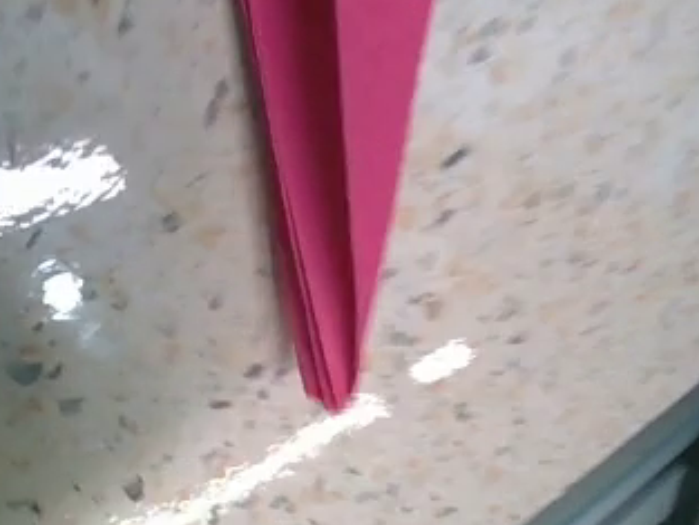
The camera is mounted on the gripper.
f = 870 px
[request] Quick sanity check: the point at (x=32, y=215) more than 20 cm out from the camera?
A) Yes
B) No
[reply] B) No
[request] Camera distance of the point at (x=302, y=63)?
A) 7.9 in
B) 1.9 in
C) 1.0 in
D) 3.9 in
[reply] D) 3.9 in
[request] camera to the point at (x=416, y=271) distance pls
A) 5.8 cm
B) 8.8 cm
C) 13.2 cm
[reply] C) 13.2 cm
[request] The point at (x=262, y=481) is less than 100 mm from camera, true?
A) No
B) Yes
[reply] A) No
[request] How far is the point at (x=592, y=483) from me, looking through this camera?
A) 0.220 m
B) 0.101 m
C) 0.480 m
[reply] A) 0.220 m
